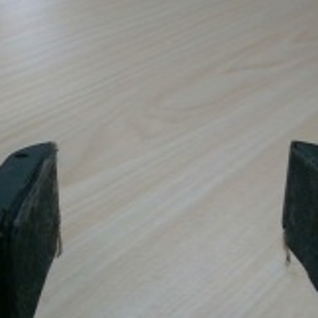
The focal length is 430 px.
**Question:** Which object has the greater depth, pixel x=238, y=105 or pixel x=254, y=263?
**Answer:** pixel x=238, y=105

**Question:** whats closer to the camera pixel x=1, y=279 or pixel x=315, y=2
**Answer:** pixel x=1, y=279

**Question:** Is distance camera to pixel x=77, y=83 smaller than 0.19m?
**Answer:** no

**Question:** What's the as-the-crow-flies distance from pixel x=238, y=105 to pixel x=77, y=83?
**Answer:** 0.109m

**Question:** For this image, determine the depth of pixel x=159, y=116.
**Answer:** 0.264m

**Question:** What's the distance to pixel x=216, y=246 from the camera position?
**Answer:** 0.192m

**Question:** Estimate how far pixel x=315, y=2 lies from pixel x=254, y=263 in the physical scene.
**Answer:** 0.338m

